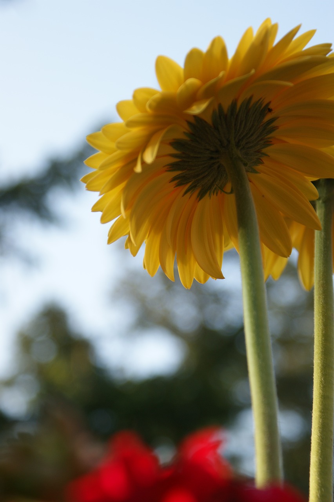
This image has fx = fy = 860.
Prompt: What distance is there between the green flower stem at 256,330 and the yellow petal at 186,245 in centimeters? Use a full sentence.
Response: Taking depth into account, the green flower stem at 256,330 and the yellow petal at 186,245 are 6.9 cm apart.

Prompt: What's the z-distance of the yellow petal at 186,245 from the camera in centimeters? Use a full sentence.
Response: The yellow petal at 186,245 is at a depth of 25.8 cm.

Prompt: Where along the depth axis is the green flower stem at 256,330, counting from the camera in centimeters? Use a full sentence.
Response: The photo places the green flower stem at 256,330 at a depth of 19.3 cm.

